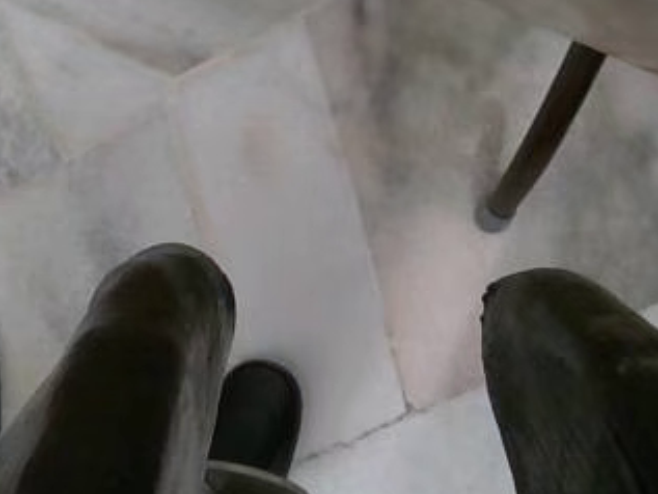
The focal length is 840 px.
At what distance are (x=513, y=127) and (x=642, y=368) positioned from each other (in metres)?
0.61

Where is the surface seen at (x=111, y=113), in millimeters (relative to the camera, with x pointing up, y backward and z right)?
(106, -662, -173)

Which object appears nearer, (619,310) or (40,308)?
(619,310)

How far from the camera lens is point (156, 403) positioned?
67 millimetres

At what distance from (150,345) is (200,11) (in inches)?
24.69

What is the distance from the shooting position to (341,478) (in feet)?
2.17

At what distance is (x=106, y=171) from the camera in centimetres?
66.1

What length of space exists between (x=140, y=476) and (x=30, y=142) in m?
0.65

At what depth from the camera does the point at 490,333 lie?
4.07 inches

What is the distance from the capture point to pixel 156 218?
66.1 cm

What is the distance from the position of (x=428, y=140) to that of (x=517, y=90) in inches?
3.14

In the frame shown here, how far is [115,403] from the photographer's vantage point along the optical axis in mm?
65

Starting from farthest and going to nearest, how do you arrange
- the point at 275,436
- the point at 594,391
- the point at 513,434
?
the point at 275,436 > the point at 513,434 > the point at 594,391

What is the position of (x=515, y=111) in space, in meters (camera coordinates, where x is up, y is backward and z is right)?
(0.106, -0.663, 0.146)

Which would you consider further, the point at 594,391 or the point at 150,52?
the point at 150,52

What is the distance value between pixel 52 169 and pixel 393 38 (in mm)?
288

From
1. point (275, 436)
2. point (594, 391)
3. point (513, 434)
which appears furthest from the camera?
point (275, 436)

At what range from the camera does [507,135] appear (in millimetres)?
663

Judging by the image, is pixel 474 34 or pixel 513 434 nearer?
pixel 513 434

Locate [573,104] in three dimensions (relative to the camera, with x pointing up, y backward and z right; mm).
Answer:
(83, -498, 143)

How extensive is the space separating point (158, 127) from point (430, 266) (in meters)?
0.24

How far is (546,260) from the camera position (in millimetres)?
664

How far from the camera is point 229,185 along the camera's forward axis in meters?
0.66
